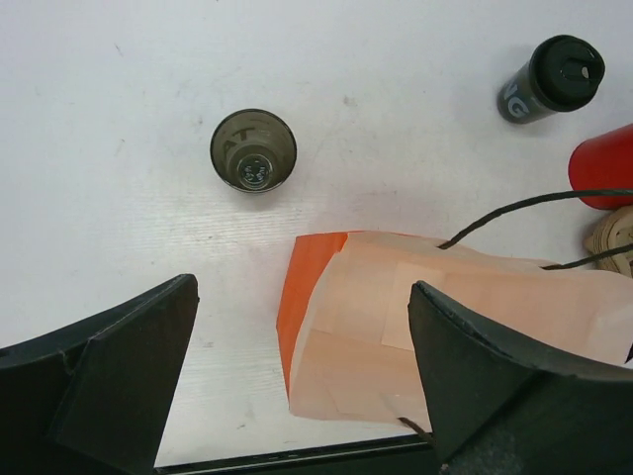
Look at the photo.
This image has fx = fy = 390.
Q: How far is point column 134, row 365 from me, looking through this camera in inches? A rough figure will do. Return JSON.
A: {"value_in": 4}
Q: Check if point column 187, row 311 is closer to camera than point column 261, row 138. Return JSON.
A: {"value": true}
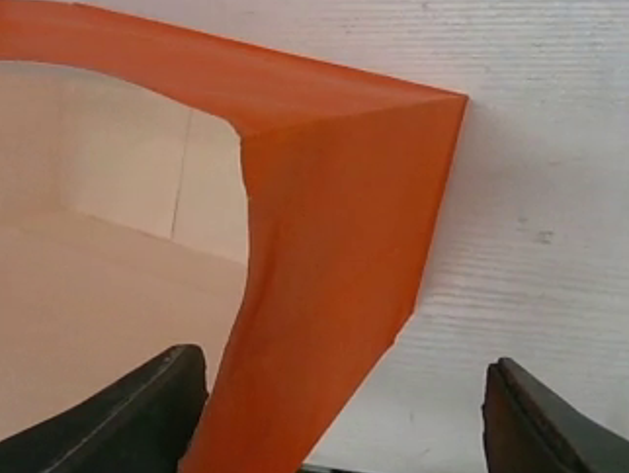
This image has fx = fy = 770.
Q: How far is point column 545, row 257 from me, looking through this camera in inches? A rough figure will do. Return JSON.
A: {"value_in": 14}
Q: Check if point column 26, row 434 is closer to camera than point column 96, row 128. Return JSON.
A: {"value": true}
